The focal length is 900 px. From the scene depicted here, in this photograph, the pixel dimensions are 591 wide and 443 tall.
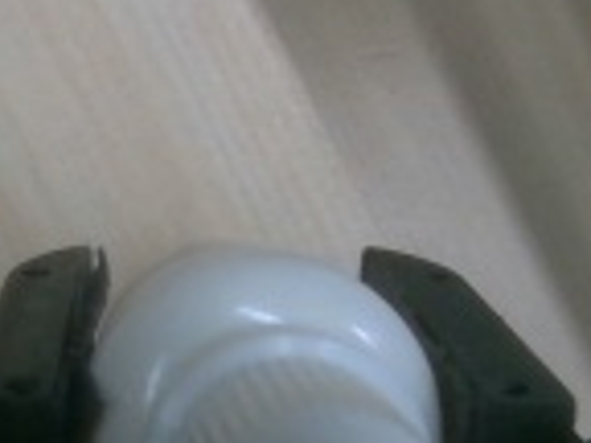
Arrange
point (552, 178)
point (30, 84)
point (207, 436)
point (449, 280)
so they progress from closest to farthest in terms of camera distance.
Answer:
1. point (207, 436)
2. point (449, 280)
3. point (30, 84)
4. point (552, 178)

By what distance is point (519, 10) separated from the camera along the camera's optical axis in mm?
155

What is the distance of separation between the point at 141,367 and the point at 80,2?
78mm

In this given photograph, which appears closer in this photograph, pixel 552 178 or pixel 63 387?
pixel 63 387

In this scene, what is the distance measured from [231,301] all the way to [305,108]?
2.72 inches

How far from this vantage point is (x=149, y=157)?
0.140m

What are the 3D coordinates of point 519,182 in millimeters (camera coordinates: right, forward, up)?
(36, 154, 6)

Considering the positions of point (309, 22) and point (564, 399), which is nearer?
point (564, 399)

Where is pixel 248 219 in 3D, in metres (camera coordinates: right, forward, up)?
(-0.008, 0.143, 0.000)

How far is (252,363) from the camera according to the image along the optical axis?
0.242 ft

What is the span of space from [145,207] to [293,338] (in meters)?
0.068

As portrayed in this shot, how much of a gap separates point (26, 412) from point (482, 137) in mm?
102

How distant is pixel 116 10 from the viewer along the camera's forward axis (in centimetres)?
13.9

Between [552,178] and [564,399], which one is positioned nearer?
[564,399]

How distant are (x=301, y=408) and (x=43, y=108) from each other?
0.085 metres

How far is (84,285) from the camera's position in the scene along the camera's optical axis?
9.5cm

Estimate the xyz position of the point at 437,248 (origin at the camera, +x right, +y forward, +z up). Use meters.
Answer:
(0.022, 0.151, -0.004)

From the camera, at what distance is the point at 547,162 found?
0.510 feet

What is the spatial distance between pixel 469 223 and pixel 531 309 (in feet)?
0.058

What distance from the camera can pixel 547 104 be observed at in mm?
156

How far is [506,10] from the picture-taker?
0.154 metres

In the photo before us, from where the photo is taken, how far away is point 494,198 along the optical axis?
0.153 meters

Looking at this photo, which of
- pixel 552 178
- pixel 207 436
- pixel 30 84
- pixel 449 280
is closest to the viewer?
pixel 207 436
